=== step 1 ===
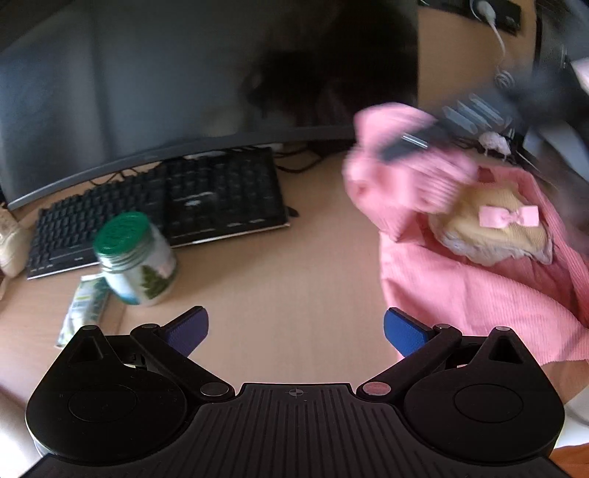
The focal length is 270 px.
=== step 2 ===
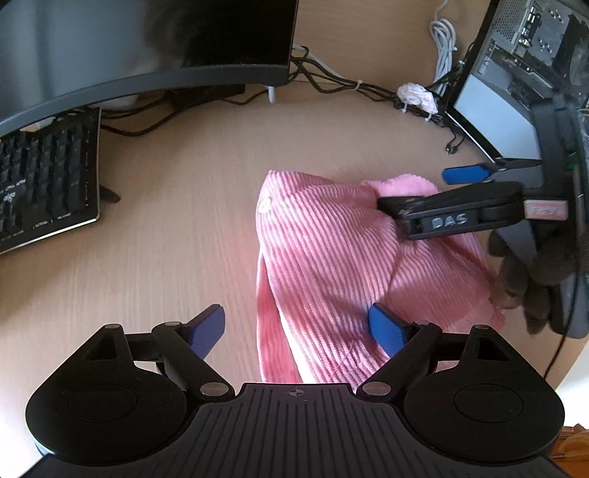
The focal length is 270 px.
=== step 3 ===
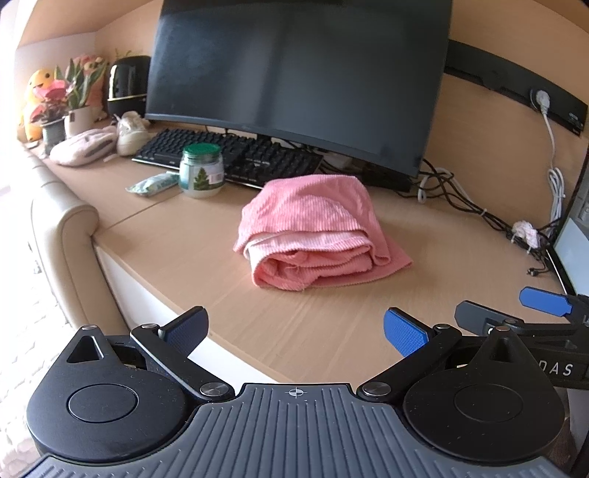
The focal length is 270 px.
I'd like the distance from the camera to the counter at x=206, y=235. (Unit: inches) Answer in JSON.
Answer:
{"answer_in": 13.5}
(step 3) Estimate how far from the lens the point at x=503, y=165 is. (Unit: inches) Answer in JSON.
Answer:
{"answer_in": 18.2}
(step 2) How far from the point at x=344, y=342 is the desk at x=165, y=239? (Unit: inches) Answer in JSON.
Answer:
{"answer_in": 6.0}
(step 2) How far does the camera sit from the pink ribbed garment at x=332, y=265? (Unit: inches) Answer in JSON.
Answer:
{"answer_in": 5.7}
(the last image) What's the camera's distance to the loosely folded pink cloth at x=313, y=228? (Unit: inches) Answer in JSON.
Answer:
{"answer_in": 11.6}
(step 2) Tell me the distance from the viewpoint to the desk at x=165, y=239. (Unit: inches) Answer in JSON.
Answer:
{"answer_in": 7.7}
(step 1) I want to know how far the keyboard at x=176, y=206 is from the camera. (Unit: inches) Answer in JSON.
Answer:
{"answer_in": 11.6}
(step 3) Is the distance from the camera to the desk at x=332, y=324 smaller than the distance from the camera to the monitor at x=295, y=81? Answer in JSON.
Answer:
{"answer": true}
